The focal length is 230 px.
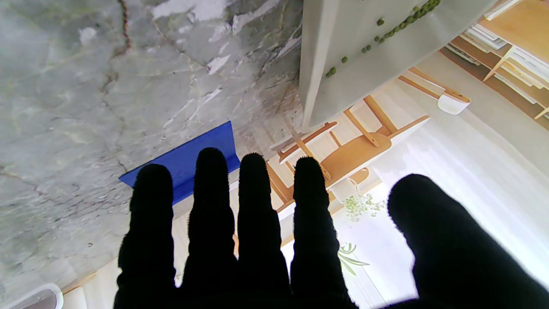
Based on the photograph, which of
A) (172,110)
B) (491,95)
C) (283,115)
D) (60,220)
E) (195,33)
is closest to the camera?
(195,33)

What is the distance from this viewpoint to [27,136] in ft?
0.370

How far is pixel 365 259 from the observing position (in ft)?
1.387

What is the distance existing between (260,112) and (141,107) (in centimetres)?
13.4

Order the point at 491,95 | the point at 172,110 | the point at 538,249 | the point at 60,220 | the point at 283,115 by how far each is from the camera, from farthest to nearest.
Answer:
the point at 491,95 → the point at 538,249 → the point at 283,115 → the point at 60,220 → the point at 172,110

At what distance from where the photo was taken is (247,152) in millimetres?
376

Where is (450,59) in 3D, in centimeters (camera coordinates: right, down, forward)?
(39.7, -21.3, 50.7)

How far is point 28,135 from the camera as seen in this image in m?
0.113

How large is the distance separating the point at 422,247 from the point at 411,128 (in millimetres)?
485

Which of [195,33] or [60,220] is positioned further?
[60,220]

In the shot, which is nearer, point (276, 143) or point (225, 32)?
point (225, 32)

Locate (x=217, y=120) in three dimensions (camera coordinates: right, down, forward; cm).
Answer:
(-4.7, -3.3, 21.5)

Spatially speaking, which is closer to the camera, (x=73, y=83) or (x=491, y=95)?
(x=73, y=83)

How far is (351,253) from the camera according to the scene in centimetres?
43.3

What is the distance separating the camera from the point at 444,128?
0.459 metres

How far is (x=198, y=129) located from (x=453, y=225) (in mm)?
190

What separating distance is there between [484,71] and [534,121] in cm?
13.2

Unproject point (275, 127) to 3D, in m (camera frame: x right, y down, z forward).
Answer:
(0.009, -0.042, 0.336)

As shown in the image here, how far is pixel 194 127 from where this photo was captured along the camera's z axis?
20.1 cm

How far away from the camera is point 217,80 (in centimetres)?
16.1

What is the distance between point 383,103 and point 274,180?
29.1 centimetres

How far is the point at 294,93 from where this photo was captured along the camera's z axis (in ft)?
0.872
